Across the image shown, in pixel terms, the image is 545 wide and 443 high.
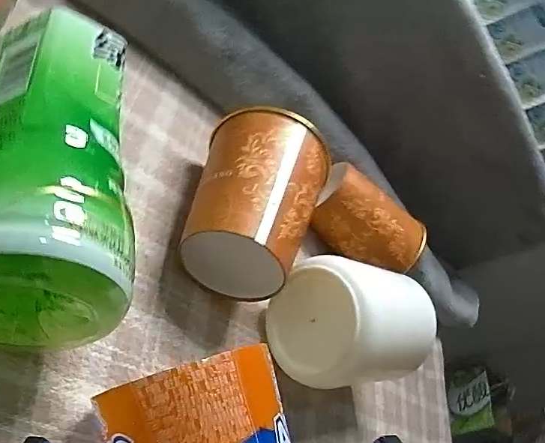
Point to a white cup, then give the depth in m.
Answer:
[354, 322], 0.216 m

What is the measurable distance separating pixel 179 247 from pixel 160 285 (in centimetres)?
2.0

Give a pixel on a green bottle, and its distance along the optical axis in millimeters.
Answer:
(36, 217), 101 millimeters

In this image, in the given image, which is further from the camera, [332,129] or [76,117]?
[332,129]

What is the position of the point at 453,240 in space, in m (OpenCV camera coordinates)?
(0.209, 0.015, 0.505)

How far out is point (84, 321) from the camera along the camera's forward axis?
125 mm

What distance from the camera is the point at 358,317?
0.712 ft

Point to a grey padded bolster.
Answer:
(298, 7)

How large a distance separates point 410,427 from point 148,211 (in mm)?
296

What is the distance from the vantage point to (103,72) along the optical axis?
15.5cm

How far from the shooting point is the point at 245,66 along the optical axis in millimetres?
304

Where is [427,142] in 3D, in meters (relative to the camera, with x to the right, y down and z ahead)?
(0.142, -0.077, 0.404)

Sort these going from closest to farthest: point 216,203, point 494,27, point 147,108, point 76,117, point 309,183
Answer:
1. point 76,117
2. point 216,203
3. point 309,183
4. point 147,108
5. point 494,27

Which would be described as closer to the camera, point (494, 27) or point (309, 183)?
point (309, 183)

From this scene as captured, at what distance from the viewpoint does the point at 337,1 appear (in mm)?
309

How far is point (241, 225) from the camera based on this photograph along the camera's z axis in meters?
0.199

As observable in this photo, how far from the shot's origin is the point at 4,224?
3.78 inches

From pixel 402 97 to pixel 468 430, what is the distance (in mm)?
582

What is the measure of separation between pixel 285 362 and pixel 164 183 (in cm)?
11.7

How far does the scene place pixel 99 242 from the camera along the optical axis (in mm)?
112
